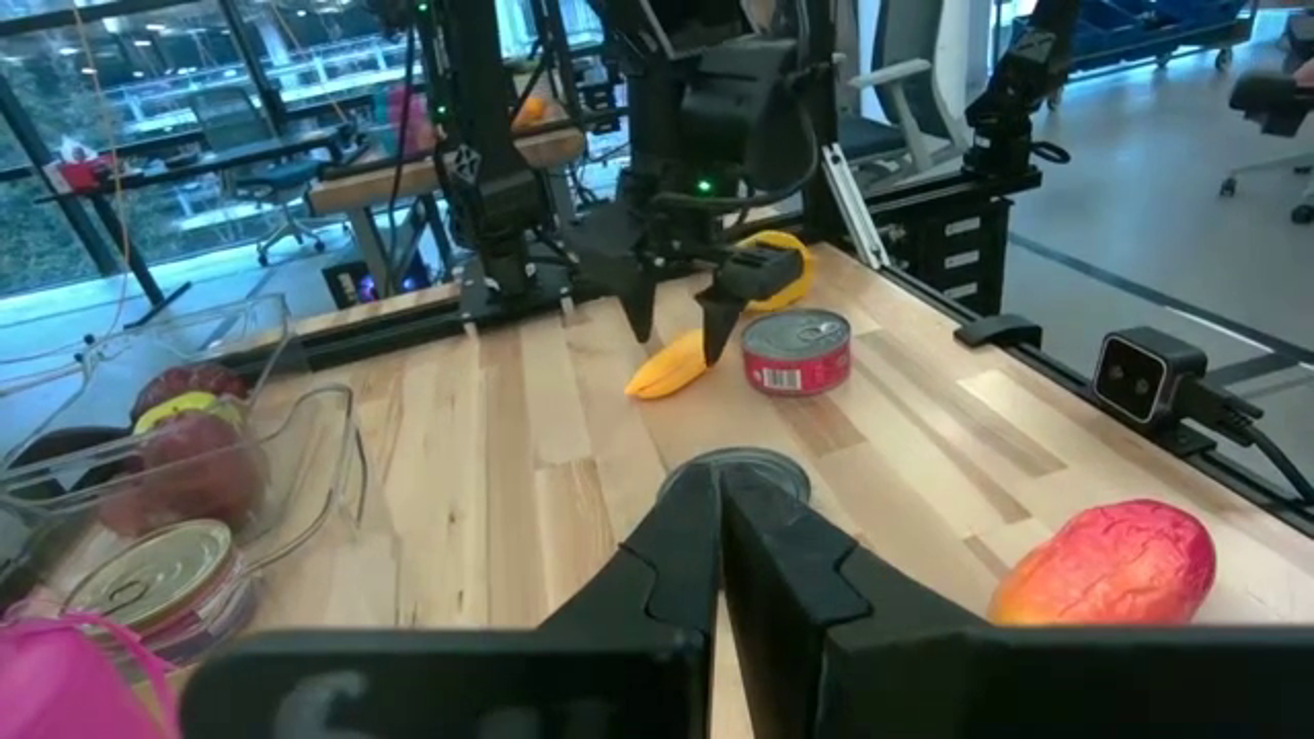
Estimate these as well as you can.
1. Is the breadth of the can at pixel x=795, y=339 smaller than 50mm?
Nope.
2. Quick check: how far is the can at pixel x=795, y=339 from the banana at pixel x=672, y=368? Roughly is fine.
Approx. 98mm.
